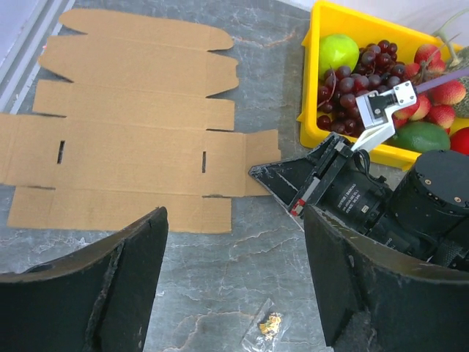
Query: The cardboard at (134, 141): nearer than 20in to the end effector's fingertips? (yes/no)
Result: yes
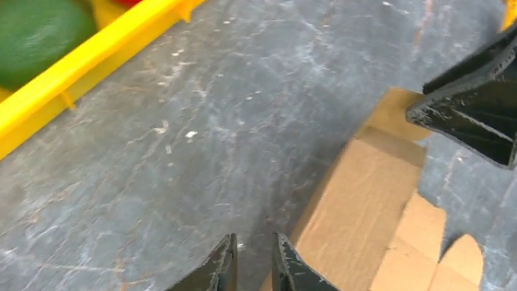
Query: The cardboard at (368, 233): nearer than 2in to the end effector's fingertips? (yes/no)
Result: no
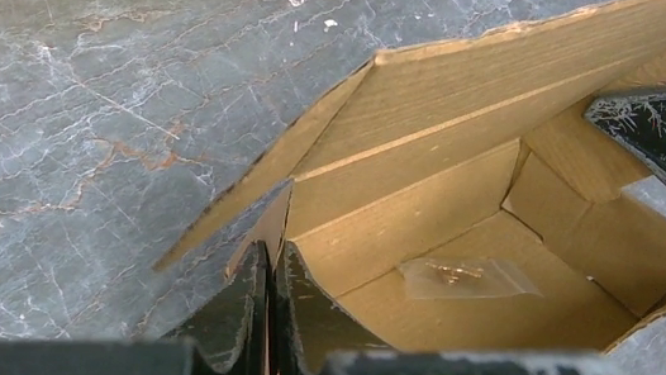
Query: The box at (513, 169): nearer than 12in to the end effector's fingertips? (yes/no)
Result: yes
